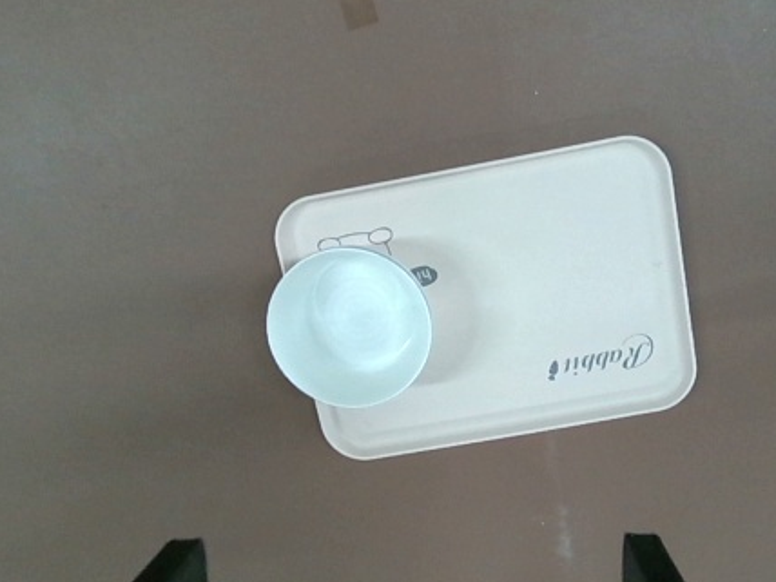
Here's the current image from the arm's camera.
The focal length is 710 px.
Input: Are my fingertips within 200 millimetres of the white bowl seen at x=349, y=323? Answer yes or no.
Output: No
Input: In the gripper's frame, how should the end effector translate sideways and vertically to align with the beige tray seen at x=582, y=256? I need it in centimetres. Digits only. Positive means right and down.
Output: +10.3, -4.9
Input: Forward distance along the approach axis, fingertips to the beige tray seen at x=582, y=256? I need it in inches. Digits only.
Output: 15.3
